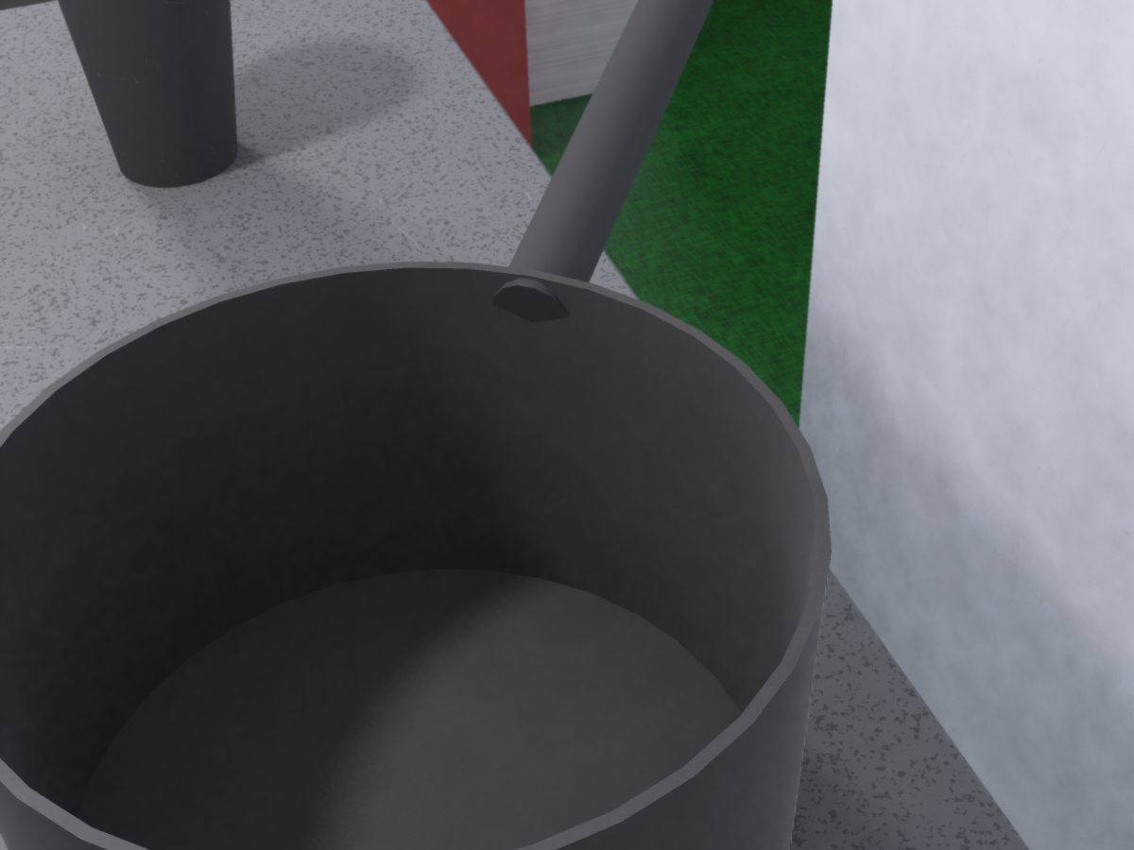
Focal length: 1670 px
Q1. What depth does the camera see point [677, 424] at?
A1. 44.4 centimetres

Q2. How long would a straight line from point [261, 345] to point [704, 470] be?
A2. 12.5 centimetres

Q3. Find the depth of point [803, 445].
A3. 38.9 centimetres

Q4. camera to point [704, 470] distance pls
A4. 44.3 centimetres

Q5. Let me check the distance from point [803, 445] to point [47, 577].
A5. 19.4 centimetres

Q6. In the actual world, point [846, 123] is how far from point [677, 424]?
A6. 65.4 centimetres

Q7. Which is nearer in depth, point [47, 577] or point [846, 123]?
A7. Point [47, 577]

